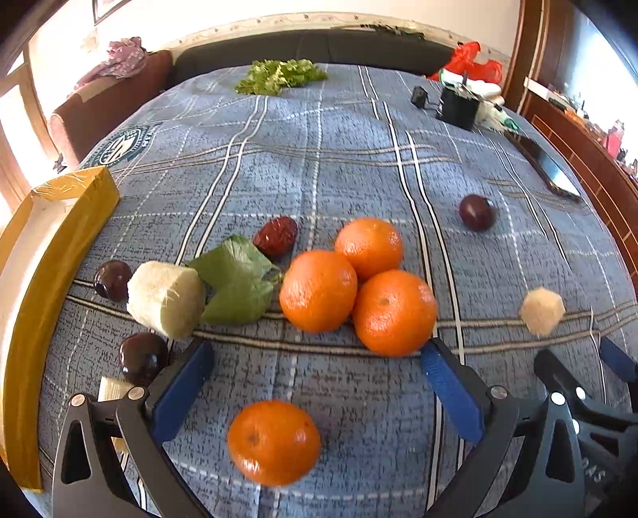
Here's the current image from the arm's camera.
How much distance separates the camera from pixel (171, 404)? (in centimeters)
6.4
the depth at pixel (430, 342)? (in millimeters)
98
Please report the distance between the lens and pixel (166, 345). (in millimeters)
100
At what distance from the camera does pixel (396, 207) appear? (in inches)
6.3
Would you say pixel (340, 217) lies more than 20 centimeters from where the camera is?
No.
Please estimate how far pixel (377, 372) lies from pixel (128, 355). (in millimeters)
119
